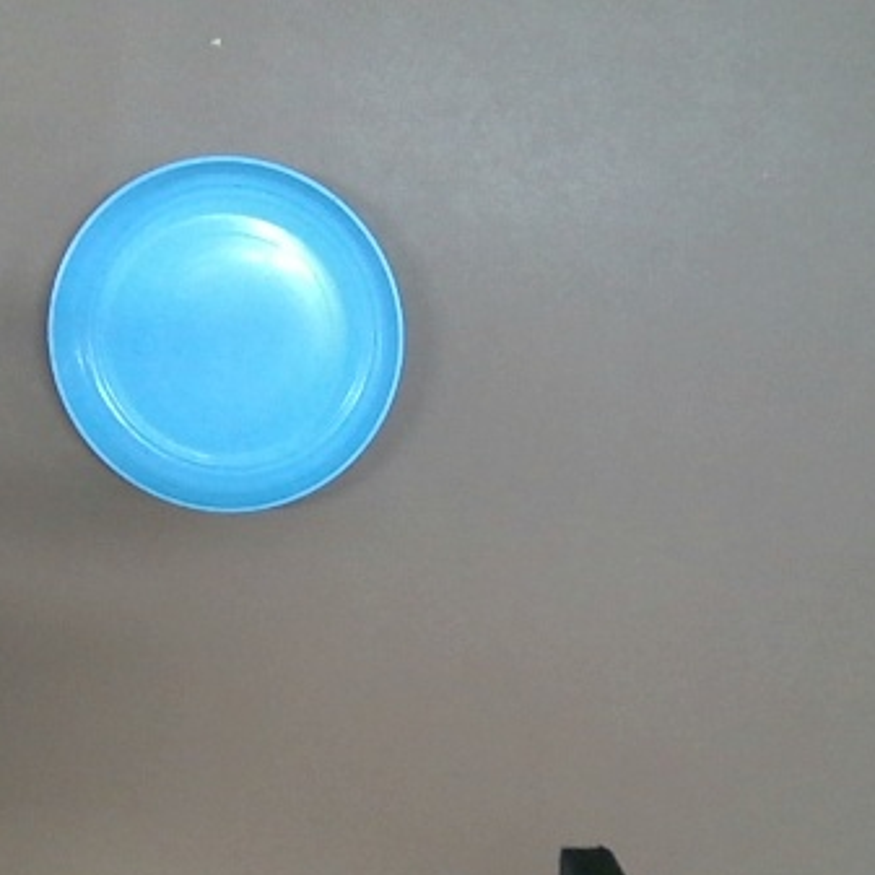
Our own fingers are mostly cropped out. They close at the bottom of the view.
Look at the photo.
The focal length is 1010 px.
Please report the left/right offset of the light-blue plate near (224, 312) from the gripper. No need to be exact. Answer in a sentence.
The lateral move that lines the hand up with the light-blue plate is 5 cm left.

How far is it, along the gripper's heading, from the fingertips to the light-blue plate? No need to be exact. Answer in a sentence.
The gripper's remaining advance to be level with the light-blue plate is 42 cm.

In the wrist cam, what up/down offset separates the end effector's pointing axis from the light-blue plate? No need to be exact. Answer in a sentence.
The end-effector-frame vertical offset from the gripper line to the light-blue plate comes out to 12 cm up.

